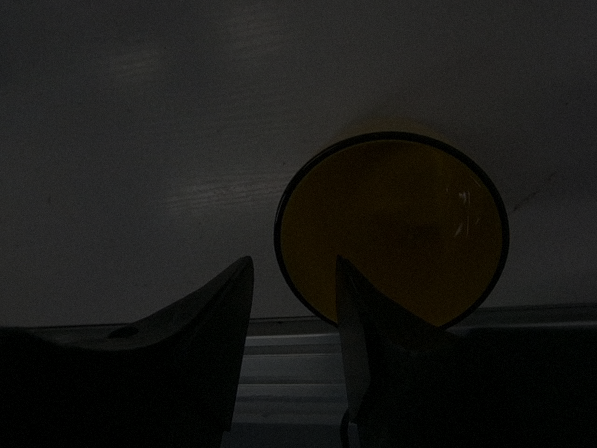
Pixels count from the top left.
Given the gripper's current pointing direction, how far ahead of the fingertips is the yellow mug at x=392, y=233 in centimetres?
Around 5.0 centimetres.
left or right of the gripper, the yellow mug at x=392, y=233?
Right.
